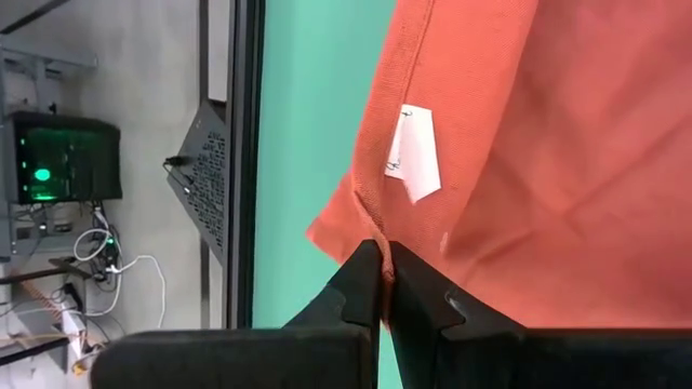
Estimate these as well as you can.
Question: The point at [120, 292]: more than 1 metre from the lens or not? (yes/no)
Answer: Yes.

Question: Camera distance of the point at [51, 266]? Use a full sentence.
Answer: The depth of the point at [51, 266] is 2.18 metres.

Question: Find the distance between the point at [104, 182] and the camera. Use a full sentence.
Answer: In camera coordinates, the point at [104, 182] has a depth of 1.94 metres.

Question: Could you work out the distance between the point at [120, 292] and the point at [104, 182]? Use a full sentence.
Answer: The Euclidean distance from the point at [120, 292] to the point at [104, 182] measures 0.67 metres.

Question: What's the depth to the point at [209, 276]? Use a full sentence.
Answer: In this image, the depth of the point at [209, 276] is roughly 1.56 metres.

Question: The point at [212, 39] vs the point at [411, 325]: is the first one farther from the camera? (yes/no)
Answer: Yes.

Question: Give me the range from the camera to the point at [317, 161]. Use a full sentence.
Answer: The estimated depth of the point at [317, 161] from the camera is 0.26 metres.

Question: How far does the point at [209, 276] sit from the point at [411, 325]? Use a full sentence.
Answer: A straight line from the point at [411, 325] to the point at [209, 276] would be 1.65 metres long.

